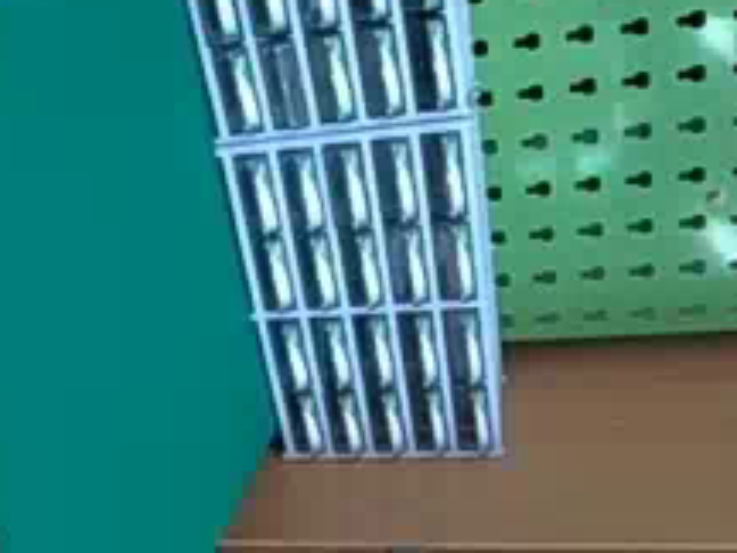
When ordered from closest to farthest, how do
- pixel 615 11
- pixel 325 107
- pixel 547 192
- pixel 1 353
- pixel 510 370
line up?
1. pixel 1 353
2. pixel 325 107
3. pixel 615 11
4. pixel 547 192
5. pixel 510 370

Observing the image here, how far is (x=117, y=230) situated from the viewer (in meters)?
0.491

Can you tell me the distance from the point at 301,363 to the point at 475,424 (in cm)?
18.0

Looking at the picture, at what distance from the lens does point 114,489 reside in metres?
0.466

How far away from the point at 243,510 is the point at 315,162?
337mm

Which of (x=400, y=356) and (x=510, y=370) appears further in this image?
(x=510, y=370)

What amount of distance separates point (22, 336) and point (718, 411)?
2.075 ft

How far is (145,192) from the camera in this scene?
20.74 inches

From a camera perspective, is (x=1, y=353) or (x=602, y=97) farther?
(x=602, y=97)

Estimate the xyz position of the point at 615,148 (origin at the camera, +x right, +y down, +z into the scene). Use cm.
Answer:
(24.5, -12.7, 73.3)

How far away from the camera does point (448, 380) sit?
2.285 ft

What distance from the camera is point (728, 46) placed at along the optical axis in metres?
0.677

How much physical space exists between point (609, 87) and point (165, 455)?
1.713 feet

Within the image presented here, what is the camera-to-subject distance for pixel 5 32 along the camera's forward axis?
1.291ft

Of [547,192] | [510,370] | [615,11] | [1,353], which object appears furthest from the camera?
[510,370]

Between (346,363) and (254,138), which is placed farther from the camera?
(346,363)

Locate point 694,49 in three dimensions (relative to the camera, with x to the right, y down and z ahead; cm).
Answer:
(30.3, -21.2, 68.4)

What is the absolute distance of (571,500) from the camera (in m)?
0.655

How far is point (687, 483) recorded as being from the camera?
0.653m

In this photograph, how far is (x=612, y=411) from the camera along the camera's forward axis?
0.752 m

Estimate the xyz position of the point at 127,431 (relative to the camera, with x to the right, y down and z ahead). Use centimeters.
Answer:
(-16.0, 10.3, 48.8)

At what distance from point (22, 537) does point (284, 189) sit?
353 mm

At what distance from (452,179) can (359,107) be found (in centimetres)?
9.7
